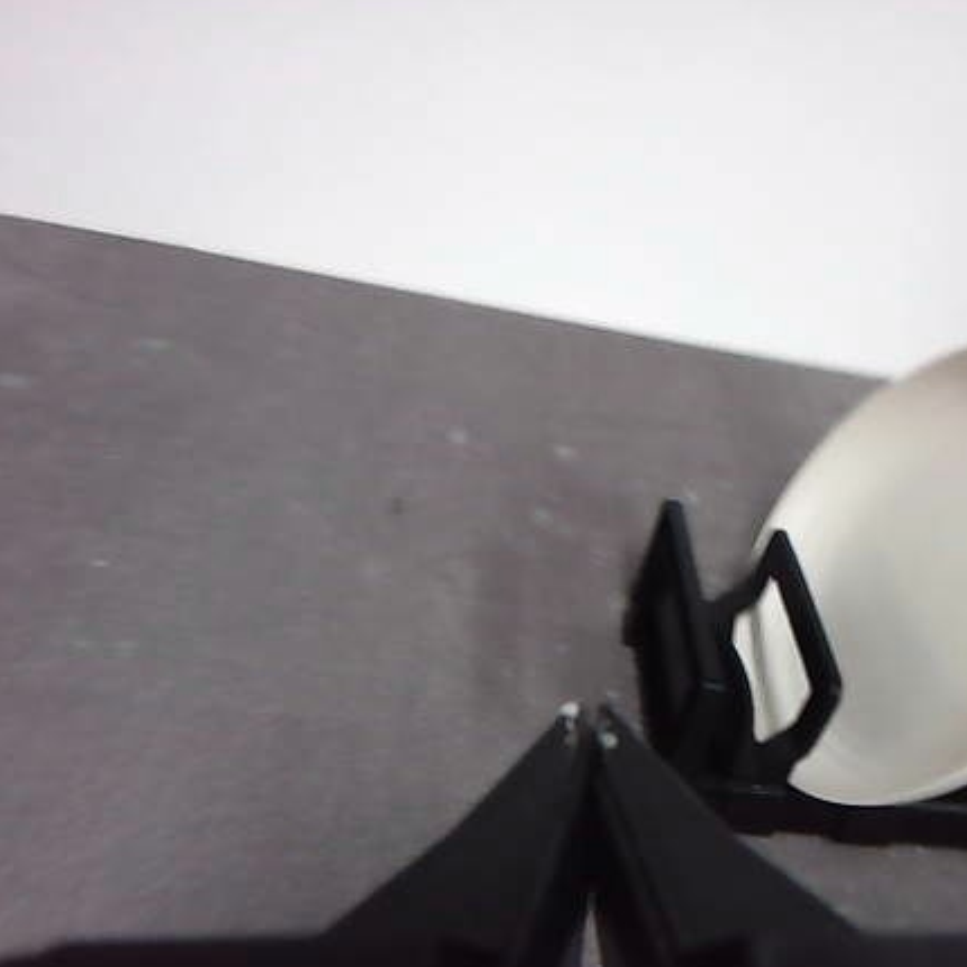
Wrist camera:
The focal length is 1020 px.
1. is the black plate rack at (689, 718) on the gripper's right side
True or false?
true
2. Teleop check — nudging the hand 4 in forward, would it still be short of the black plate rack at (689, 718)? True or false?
true
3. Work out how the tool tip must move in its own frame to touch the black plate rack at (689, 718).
right by 1.5 in, down by 4.9 in and forward by 8.4 in
